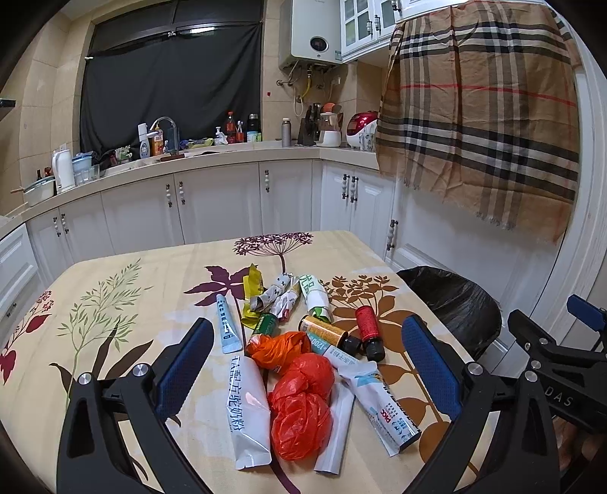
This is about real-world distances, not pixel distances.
**Question:** I want to know how far the spot at pixel x=438, y=294 is from the spot at pixel x=236, y=431. Tell me briefly.
**Answer:** roughly 54.5 cm

**Question:** Estimate how far from the lens the spot at pixel x=236, y=431 is. Tell me briefly.
**Answer:** About 13.2 cm from the camera.

**Question:** Find the depth of the spot at pixel x=299, y=243. Answer in a sentence.
**Answer:** That's 47.5 cm.

**Question:** I want to know how far the spot at pixel x=438, y=294 is from the camera. Tell me briefly.
**Answer:** Depth: 51.5 cm.

**Question:** For this image, determine the depth of the spot at pixel x=161, y=181. Tell me briefly.
**Answer:** Maybe 92.5 cm.

**Question:** What's the camera depth reading for the spot at pixel x=227, y=136? Tell me briefly.
**Answer:** 146.1 cm, roughly.

**Question:** In this picture, how far from the camera is the spot at pixel x=258, y=135? Answer in a sentence.
**Answer:** Its depth is about 151.9 cm.

**Question:** Where along the depth axis is the spot at pixel x=301, y=156, counting from the camera? Tell me briefly.
**Answer:** About 114.1 cm from the camera.

